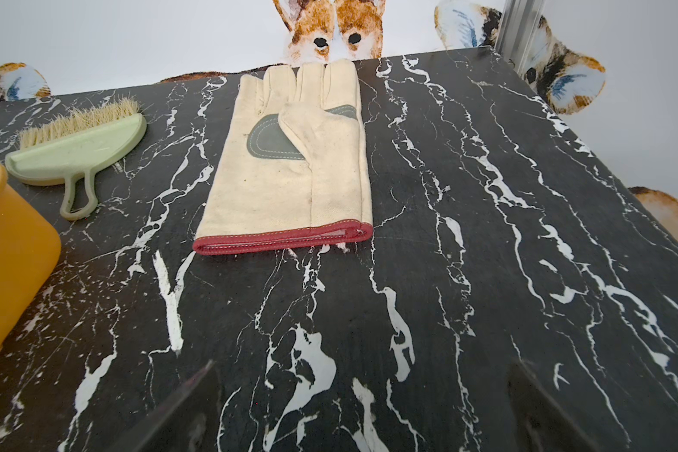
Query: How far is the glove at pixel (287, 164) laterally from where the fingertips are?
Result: left 73 millimeters
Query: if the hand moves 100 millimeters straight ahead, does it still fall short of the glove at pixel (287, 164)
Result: yep
